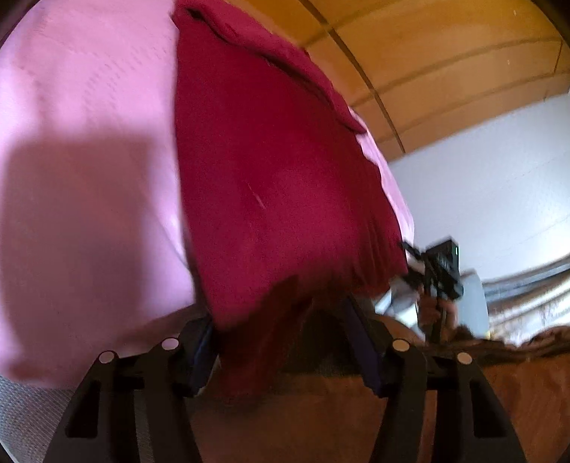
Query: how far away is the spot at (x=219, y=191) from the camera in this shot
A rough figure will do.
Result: ~13 cm
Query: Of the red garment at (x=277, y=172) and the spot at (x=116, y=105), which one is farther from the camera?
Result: The red garment at (x=277, y=172)
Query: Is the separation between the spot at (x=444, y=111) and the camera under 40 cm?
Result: No
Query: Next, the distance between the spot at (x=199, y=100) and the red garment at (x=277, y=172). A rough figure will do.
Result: ~8 cm
